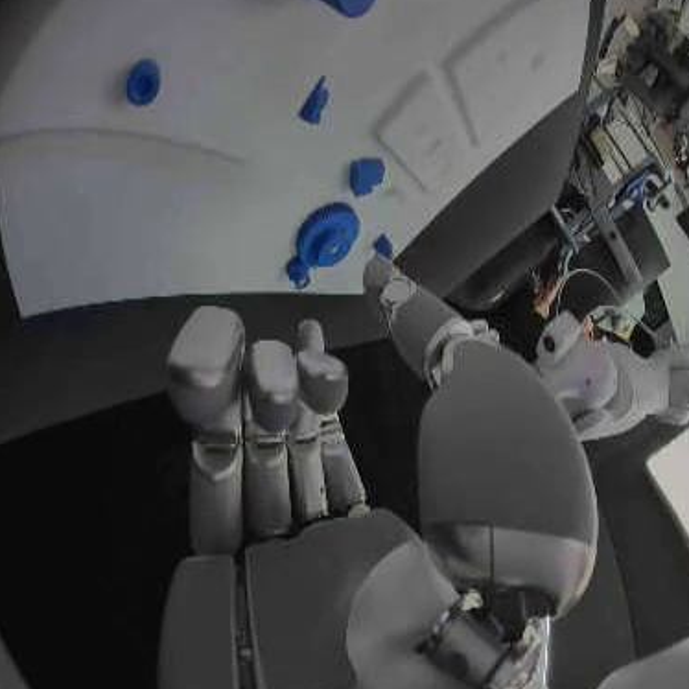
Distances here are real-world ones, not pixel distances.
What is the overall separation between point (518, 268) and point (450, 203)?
1.227 meters

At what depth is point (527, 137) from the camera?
217 mm

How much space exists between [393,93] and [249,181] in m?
0.107

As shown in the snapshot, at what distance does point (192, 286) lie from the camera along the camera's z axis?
7.45 inches

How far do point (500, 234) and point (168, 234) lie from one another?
0.610 meters

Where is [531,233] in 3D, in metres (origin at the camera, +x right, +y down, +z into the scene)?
(0.995, -0.511, 1.056)

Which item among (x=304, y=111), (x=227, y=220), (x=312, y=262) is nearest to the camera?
(x=304, y=111)

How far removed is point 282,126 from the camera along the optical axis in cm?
11.6

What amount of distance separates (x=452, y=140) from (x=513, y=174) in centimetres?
18.9

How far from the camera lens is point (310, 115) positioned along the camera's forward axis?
4.63 inches

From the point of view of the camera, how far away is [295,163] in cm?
15.3

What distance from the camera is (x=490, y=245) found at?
1.726 ft

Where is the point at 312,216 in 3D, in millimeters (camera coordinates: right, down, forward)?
(-28, -86, 200)

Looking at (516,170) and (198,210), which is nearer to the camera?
(198,210)

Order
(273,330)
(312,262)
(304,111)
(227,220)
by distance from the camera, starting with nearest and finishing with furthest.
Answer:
(304,111) → (227,220) → (312,262) → (273,330)

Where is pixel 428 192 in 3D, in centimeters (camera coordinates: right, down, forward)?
(8.9, -13.7, 24.7)

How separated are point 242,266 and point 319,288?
4.62 inches

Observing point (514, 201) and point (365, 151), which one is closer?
point (365, 151)

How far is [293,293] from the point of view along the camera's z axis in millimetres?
297

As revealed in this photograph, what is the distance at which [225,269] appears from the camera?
198 millimetres

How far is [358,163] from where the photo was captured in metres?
0.173

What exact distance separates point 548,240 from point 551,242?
24 mm
